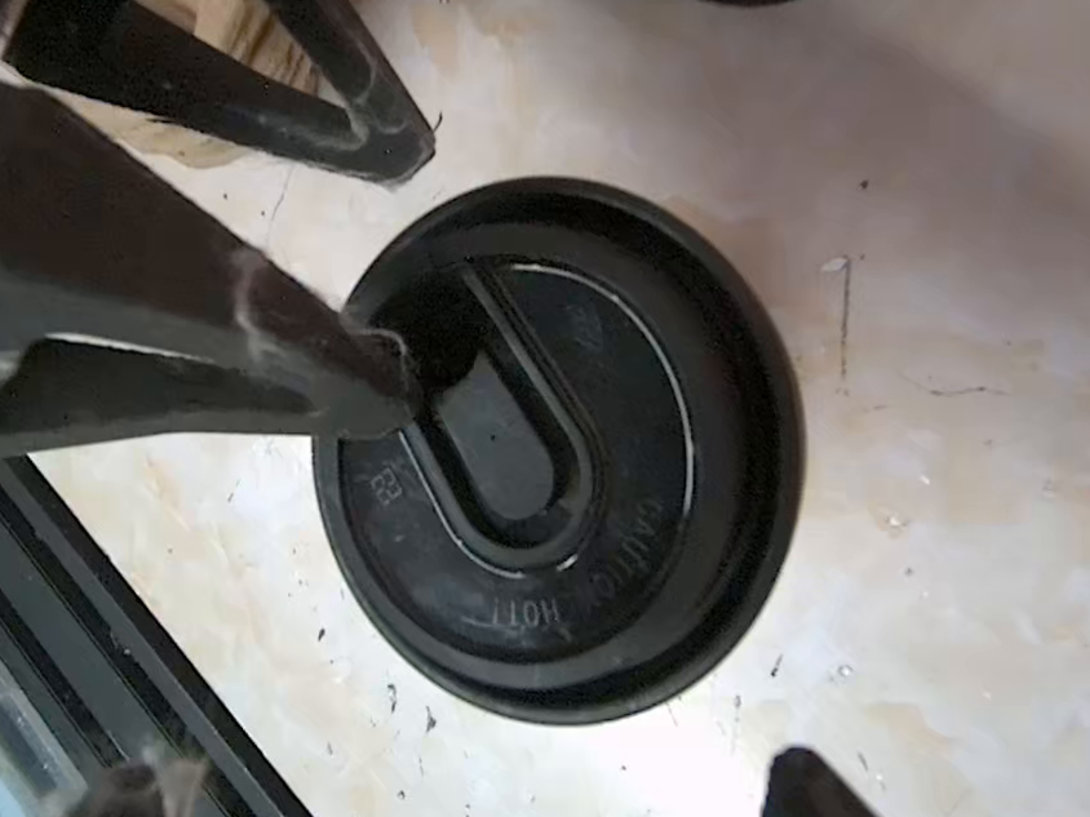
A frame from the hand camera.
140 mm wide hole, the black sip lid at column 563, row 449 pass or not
Yes.
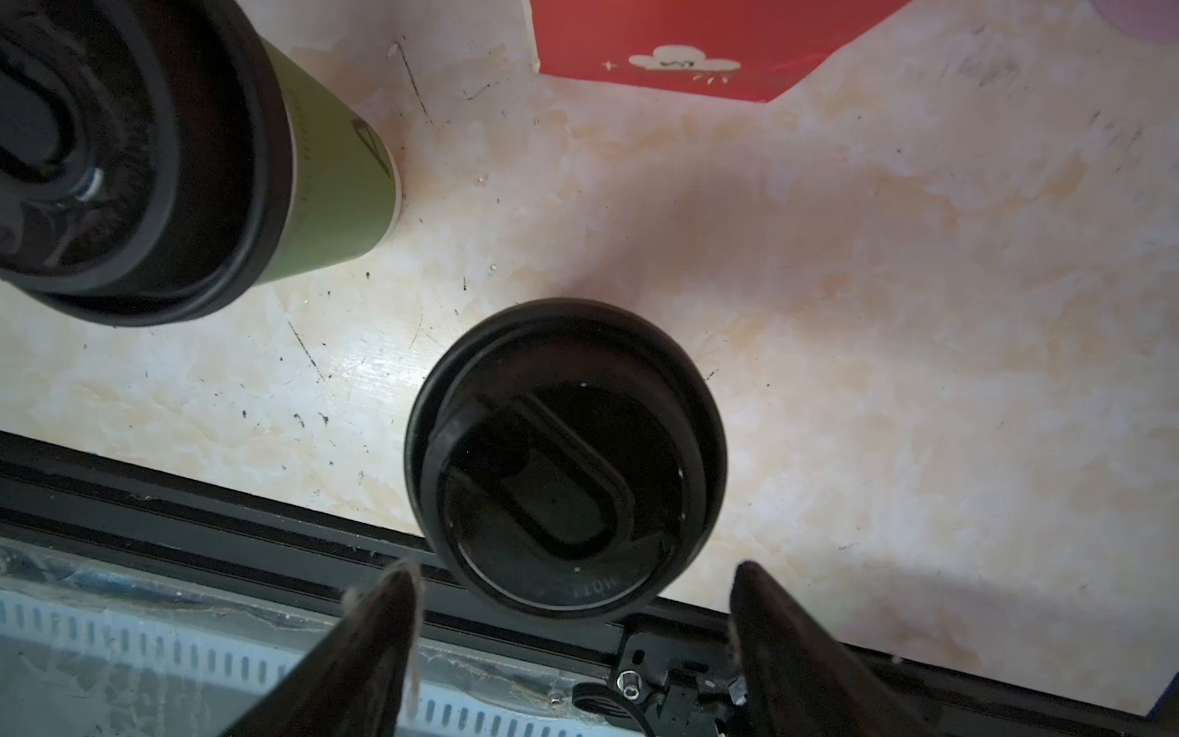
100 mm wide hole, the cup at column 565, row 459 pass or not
Yes.
